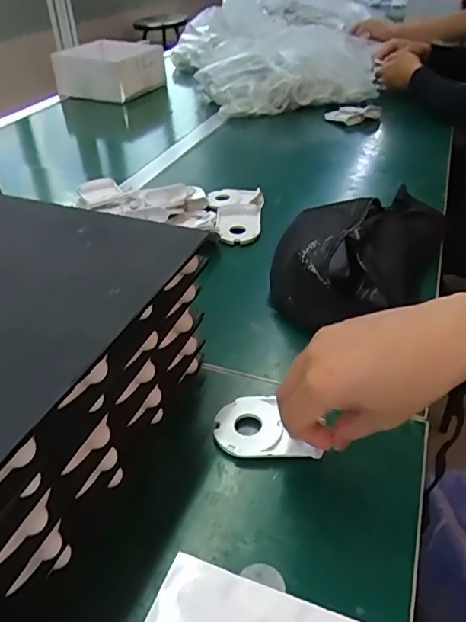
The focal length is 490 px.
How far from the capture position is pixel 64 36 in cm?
137.3

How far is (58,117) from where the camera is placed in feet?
4.633

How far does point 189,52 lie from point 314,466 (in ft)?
5.406

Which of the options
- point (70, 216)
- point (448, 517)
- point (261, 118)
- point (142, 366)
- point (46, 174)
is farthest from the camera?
point (46, 174)

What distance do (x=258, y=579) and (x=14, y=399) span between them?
7.14 inches

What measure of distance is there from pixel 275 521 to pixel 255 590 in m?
0.046

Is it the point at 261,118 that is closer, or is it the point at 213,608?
the point at 213,608

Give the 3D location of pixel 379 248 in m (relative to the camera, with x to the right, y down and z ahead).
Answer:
(0.173, -0.073, 0.581)

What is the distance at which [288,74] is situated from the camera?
1214mm

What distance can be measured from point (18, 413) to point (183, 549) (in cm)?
15.2

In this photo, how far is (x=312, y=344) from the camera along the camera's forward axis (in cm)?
30.6

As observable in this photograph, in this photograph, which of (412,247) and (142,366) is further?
(412,247)

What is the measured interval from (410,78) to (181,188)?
94.4 cm

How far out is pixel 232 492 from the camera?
1.137ft

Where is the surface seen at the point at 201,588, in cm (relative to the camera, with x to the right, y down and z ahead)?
(-1.9, 16.5, 29.2)

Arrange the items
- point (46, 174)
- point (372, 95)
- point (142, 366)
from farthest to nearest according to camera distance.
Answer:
1. point (46, 174)
2. point (372, 95)
3. point (142, 366)

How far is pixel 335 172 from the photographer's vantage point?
85.6cm

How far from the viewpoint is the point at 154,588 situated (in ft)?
0.976

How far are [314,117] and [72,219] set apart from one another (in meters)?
0.945

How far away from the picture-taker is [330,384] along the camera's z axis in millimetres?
288

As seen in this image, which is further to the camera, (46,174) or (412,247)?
(46,174)

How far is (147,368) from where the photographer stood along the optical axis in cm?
35.0

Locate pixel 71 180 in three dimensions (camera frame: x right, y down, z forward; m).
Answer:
(-0.518, -0.420, 1.580)
